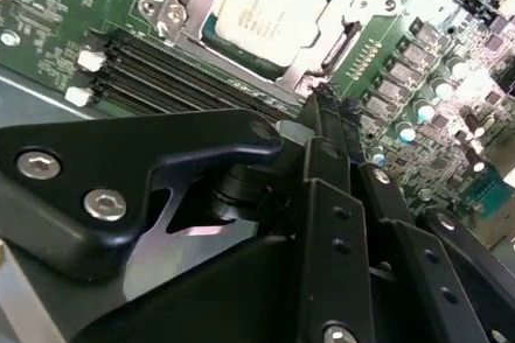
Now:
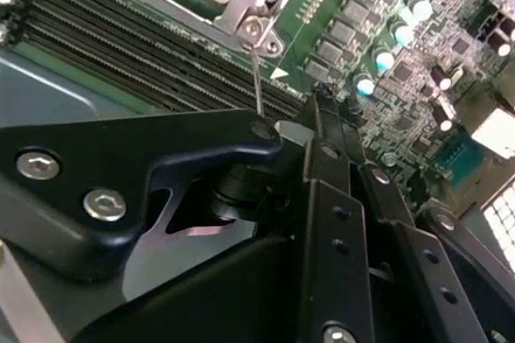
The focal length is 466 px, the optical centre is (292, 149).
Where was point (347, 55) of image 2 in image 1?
[391, 106]
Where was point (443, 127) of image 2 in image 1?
[476, 168]
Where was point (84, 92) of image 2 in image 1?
hidden
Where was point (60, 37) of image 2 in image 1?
[135, 95]
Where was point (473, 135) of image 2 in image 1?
[505, 179]
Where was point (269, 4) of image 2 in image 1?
[324, 65]
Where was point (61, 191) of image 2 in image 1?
on the gripper
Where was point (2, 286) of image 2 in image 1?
on the gripper
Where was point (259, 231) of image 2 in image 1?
on the gripper
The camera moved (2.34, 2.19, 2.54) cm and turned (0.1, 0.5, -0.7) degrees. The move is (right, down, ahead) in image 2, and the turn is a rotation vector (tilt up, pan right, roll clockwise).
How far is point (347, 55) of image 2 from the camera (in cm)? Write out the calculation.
In image 1: (391, 106)
Lens distortion: small
Corrected for the turn = (391, 106) rotated by (-0.1, -0.5, 0.7) degrees = (387, 108)
Parallax in y = 108 - 55 = 53 px
Pixels from centre = 108 - 149 = -41 px
Depth = (focal length × move down - pixels from centre × move ahead) / parallax = (466 × 2.19 - (-41) × 2.54) / 53 = (1020.54 - (-104.14)) / 53 = 1124.68 / 53 = 21.2 cm
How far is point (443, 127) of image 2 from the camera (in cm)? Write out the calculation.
In image 1: (476, 168)
Lens distortion: small
Corrected for the turn = (476, 168) rotated by (-0.1, -0.5, 0.7) degrees = (471, 171)
Parallax in y = 171 - 127 = 44 px
Pixels from centre = 171 - 149 = 22 px
Depth = (focal length × move down - pixels from centre × move ahead) / parallax = (466 × 2.19 - 22 × 2.54) / 44 = (1020.54 - 55.88) / 44 = 964.66 / 44 = 21.9 cm
